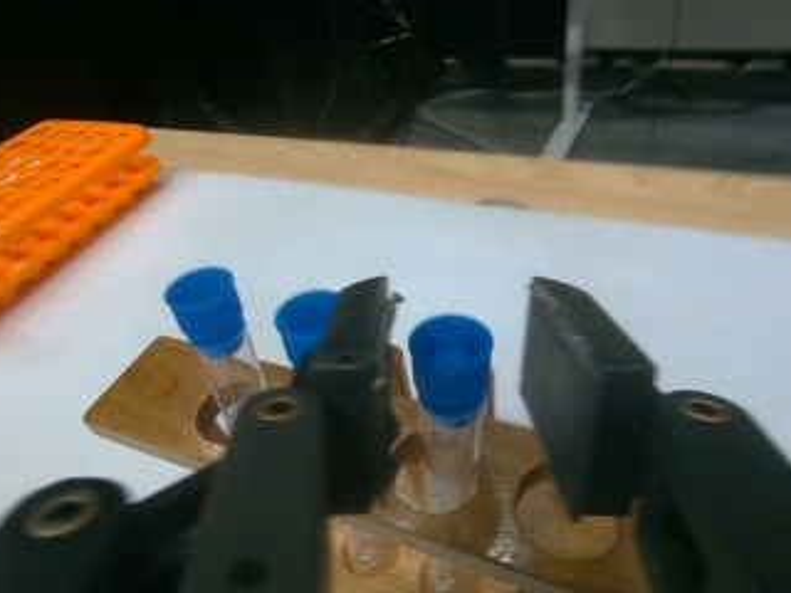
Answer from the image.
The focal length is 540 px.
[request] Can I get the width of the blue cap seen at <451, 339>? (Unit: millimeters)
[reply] 12 mm
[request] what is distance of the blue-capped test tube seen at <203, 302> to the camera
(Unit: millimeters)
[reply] 125 mm
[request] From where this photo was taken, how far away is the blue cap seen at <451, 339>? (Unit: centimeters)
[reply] 9 cm
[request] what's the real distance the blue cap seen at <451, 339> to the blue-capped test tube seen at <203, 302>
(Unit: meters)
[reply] 0.07 m
